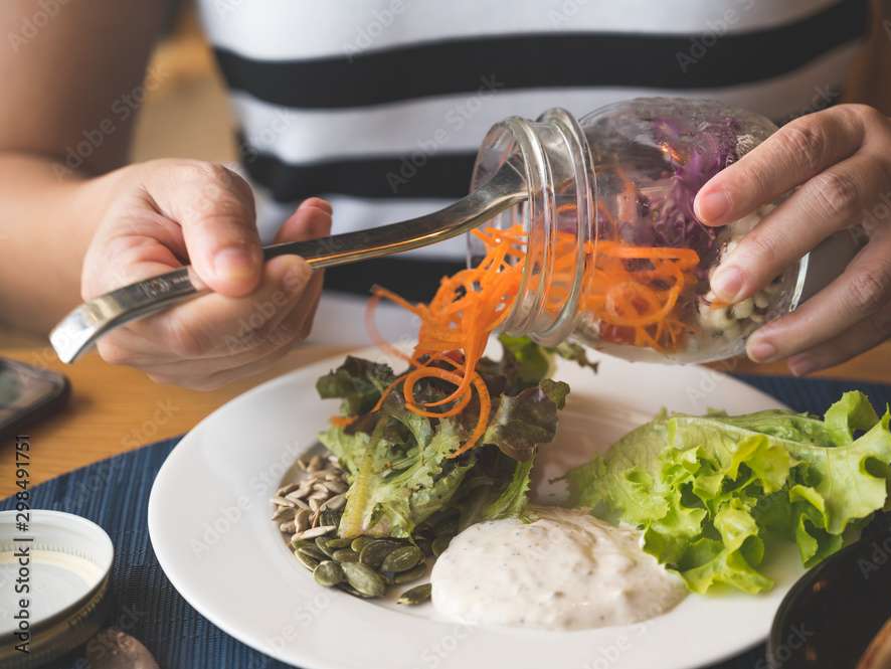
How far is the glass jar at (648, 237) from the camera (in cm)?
51.5
